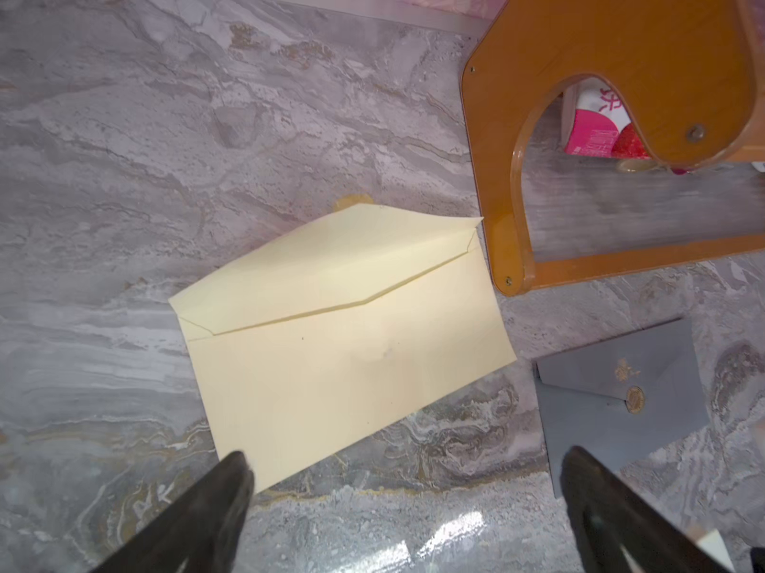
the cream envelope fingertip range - 6 inches.
